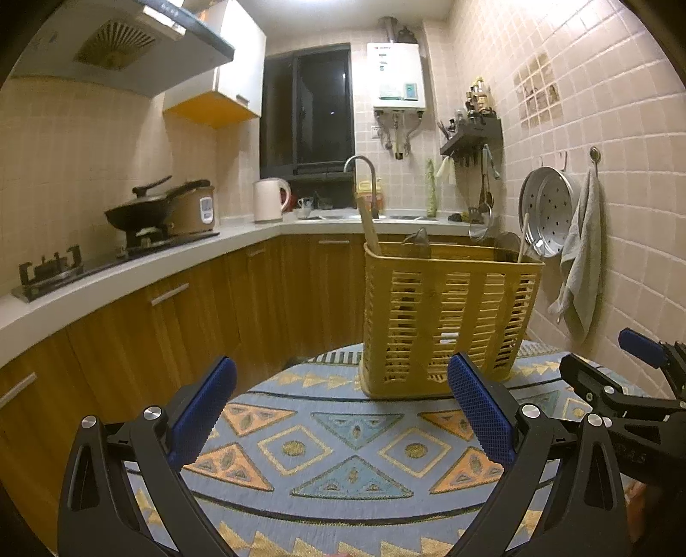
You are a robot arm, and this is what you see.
Say the depth of the kitchen counter at 128,274.
approx. 0.407 meters
Can you tell me which is farther away, the yellow slatted utensil basket at 446,317 or the blue patterned cloth at 343,454?
the yellow slatted utensil basket
Depth comparison between the spot at pixel 250,129 and the spot at pixel 286,399: which is farther?
the spot at pixel 250,129
whether the spot at pixel 368,354 is farther from the viewer than the spot at pixel 417,487
(yes/no)
yes
